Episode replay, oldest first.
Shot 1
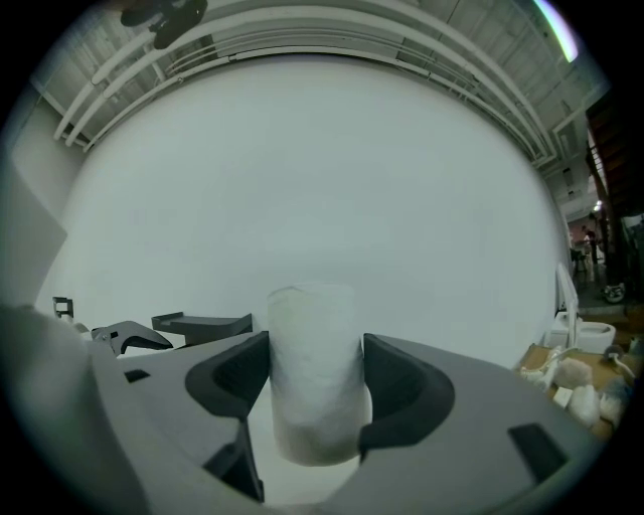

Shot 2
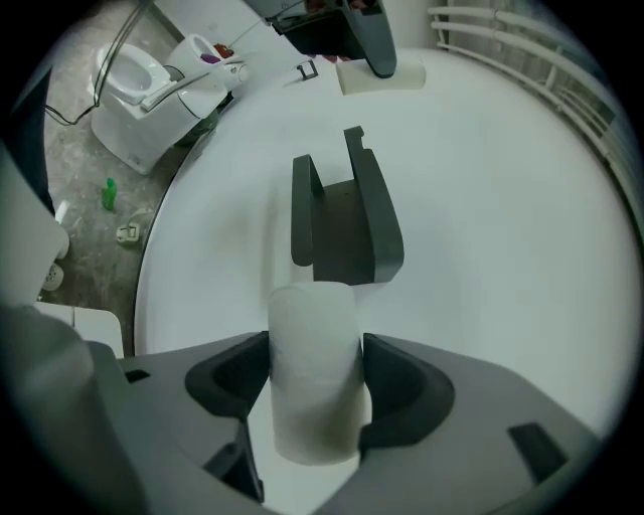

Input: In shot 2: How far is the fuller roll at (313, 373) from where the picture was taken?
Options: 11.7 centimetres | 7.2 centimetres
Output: 7.2 centimetres
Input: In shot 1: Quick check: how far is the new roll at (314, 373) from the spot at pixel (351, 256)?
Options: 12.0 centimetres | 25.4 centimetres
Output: 25.4 centimetres
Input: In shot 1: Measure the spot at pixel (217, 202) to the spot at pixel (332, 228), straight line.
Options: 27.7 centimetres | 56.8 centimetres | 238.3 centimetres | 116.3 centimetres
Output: 27.7 centimetres
